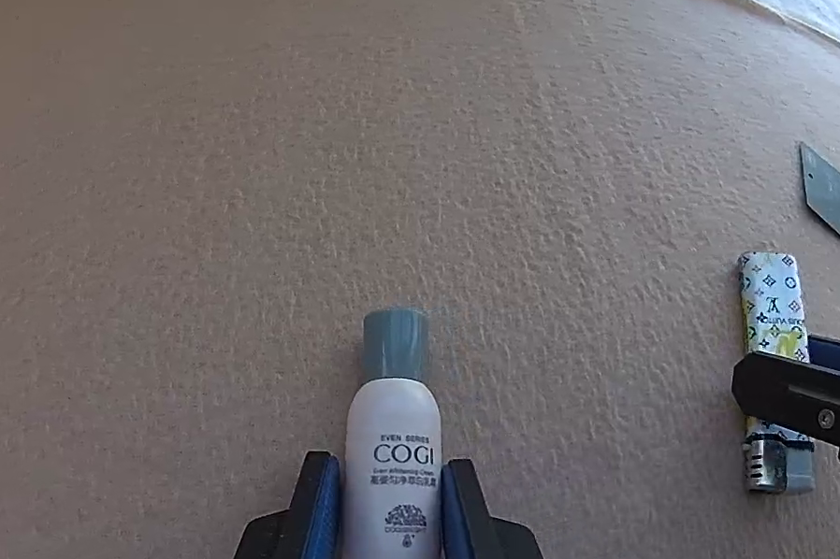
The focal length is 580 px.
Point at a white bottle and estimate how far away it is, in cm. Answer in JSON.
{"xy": [393, 440], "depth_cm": 11.6}
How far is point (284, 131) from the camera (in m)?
0.163
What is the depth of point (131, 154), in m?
0.152
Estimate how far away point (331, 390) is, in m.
0.136
